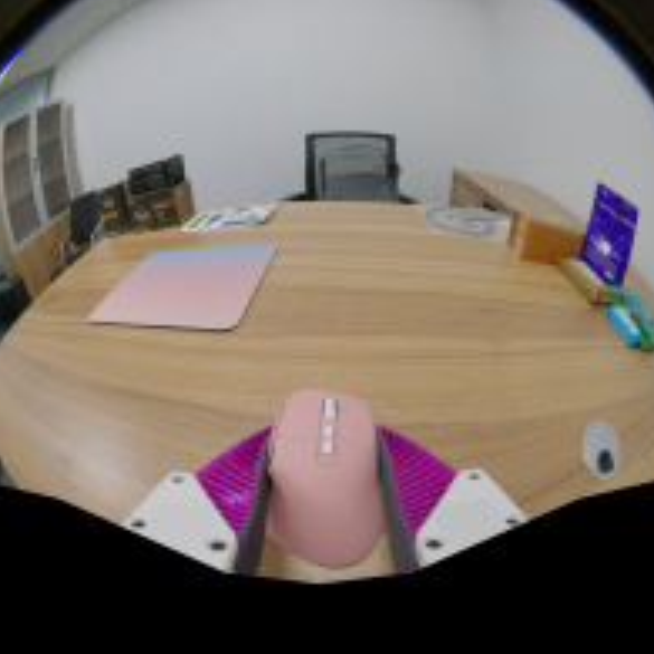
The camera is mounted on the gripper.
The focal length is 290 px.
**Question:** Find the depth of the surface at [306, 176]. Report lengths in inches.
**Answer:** about 48.4 inches

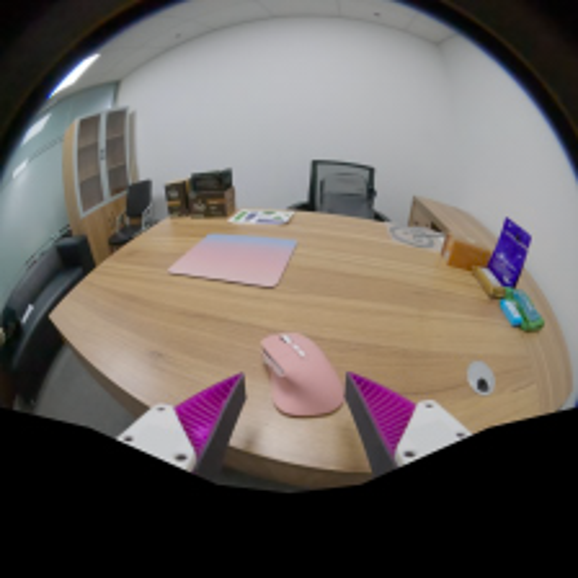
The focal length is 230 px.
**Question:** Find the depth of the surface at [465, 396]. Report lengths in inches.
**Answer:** about 8.2 inches

